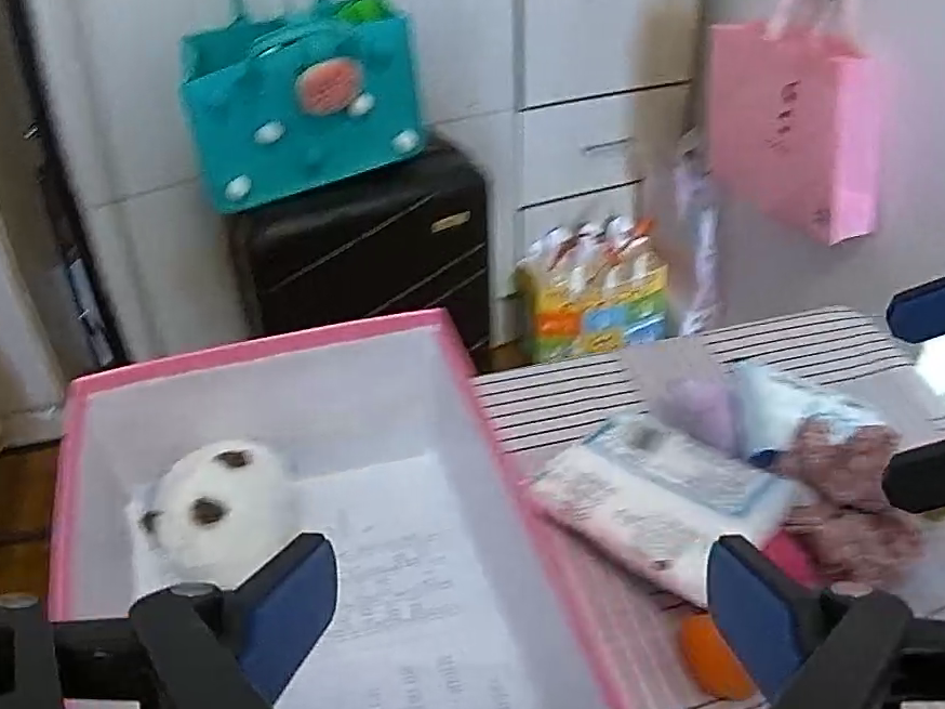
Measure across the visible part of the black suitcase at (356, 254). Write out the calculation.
Actual size ≈ 36.0 cm
Edge pixels: (230, 254), (489, 254)
Apparent size = 489 - 230 = 259 px
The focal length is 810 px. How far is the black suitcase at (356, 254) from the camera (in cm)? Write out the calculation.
Distance = focal length * actual size / apparent size = 810 * 36.0 / 259 = 112.6 cm
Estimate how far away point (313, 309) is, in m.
1.050
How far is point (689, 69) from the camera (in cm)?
136.5
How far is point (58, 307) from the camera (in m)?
1.303
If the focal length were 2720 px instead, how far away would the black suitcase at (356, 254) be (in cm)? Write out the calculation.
Distance = focal length * actual size / apparent size = 2720 * 36.0 / 259 = 378.1 cm
